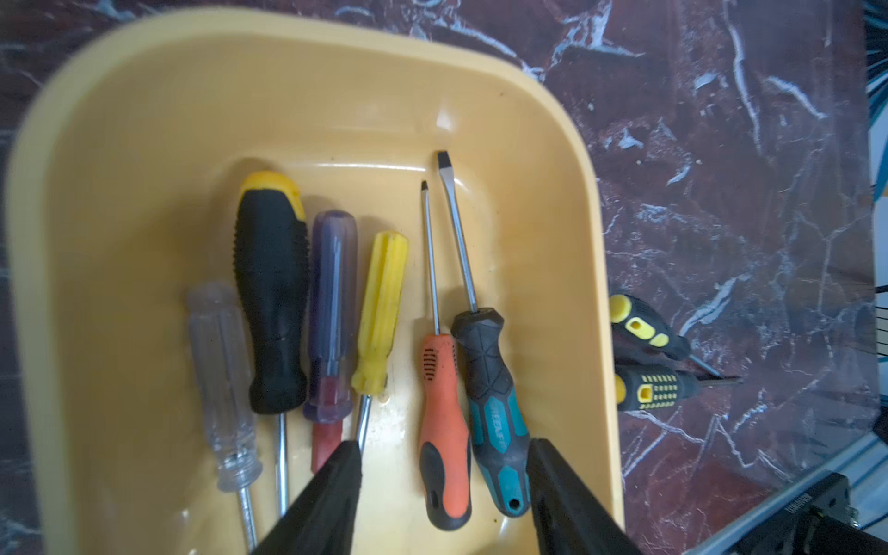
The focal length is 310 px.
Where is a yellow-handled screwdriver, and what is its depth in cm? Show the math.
Pixel: (390, 243)
Edges: (357, 338), (392, 344)
Span in pixels = √((392 − 357)² + (344 − 338)²) = 36 px
True span ≈ 1.5 cm
Distance = focal length × true span ÷ span in pixels = 310 × 1.5 ÷ 36 = 12.9 cm
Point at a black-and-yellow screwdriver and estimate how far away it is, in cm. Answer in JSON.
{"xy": [636, 320], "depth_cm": 19.6}
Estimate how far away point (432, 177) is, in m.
0.162
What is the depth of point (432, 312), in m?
0.161
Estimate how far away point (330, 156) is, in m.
0.141
